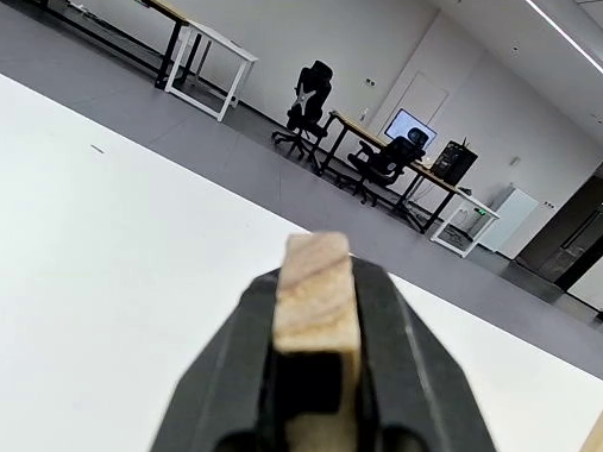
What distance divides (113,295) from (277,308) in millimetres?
227

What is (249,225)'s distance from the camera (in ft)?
1.534

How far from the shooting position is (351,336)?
0.060 m

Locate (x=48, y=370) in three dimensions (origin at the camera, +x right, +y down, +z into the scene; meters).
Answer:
(-0.134, 0.076, 0.184)

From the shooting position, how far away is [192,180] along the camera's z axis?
1.584 feet

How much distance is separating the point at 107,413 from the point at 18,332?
0.068 meters

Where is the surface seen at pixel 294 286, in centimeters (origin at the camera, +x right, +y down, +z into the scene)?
(-0.1, 1.2, 7.1)

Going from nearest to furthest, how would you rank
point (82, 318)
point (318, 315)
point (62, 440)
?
point (318, 315) < point (62, 440) < point (82, 318)

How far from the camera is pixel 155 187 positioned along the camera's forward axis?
417mm

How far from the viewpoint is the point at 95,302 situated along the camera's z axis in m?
0.237

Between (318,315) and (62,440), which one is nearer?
(318,315)

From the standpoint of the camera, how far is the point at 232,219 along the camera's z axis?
0.455m

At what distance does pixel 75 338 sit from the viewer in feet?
0.682

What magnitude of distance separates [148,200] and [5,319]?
8.19 inches

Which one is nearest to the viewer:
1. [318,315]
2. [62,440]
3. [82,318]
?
[318,315]

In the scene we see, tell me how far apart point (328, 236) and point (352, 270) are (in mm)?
13

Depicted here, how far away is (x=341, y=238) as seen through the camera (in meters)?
0.084

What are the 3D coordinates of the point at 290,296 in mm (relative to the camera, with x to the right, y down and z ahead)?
(-2, 14, 68)

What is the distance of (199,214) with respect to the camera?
1.374ft

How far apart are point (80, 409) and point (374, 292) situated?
7.24 inches

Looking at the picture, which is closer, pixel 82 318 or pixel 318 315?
pixel 318 315

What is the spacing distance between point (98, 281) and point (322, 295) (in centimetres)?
24.1

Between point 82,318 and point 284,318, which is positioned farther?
point 82,318
